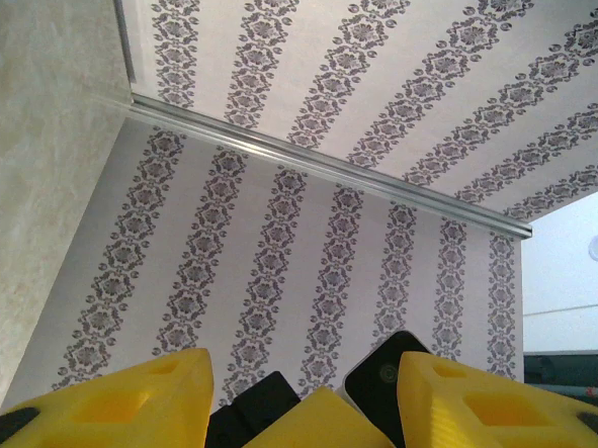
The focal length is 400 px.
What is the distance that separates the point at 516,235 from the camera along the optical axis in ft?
3.183

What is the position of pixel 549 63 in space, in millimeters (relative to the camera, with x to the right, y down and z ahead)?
(350, -224, 546)

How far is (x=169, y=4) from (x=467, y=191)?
0.700 m

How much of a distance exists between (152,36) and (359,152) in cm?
44.3

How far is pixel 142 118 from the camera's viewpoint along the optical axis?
2.655 feet

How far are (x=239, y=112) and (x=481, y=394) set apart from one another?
779 mm

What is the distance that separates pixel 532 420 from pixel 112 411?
0.241ft

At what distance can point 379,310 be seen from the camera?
0.829 metres

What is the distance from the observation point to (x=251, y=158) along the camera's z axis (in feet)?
2.807

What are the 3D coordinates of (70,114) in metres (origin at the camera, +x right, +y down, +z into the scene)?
(-0.292, -0.140, 0.507)

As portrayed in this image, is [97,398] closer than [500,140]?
Yes

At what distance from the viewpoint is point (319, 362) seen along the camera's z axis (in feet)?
2.502

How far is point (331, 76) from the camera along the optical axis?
0.656 metres

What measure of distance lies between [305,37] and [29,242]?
47.0cm

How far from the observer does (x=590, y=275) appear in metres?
1.547

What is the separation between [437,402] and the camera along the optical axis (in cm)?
6.9

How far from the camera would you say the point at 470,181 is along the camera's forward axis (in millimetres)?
856

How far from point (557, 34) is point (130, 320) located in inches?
30.54

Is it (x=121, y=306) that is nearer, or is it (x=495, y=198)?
(x=121, y=306)

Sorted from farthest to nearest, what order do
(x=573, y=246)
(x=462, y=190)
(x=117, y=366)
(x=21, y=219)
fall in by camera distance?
1. (x=573, y=246)
2. (x=462, y=190)
3. (x=117, y=366)
4. (x=21, y=219)

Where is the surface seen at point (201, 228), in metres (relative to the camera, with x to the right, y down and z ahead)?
(-0.190, 0.008, 0.783)

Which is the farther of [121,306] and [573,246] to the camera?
[573,246]

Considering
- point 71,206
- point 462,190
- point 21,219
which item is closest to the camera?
point 21,219
